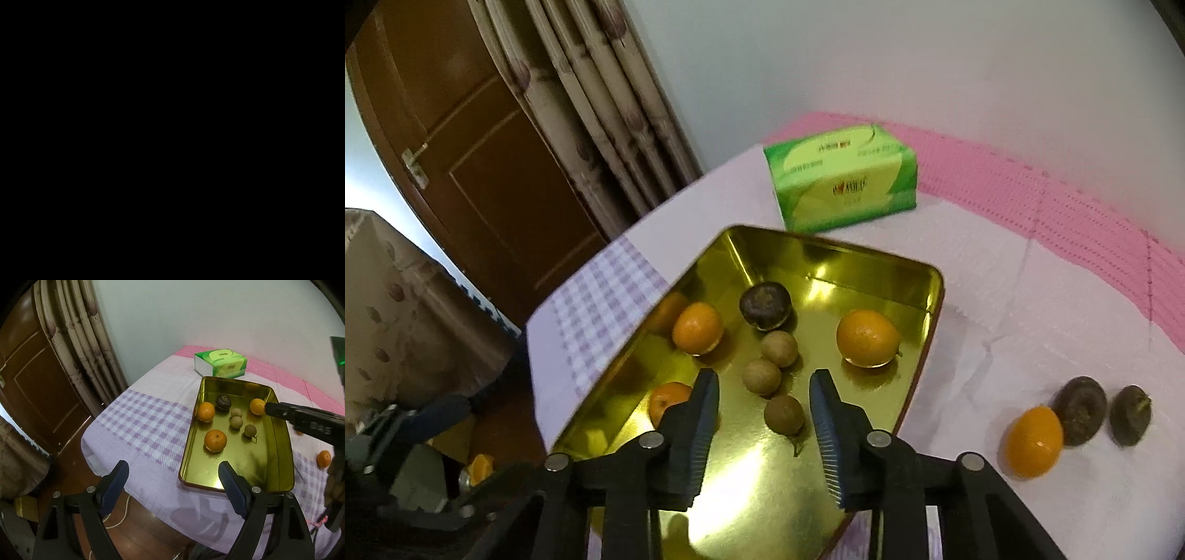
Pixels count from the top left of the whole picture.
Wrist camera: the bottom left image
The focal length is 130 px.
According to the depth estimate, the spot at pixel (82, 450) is 324 mm from the camera.
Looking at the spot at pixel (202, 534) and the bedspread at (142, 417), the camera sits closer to the spot at pixel (202, 534).
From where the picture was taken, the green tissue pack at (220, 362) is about 298 mm away.
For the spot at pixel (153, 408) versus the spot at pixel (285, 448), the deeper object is the spot at pixel (153, 408).
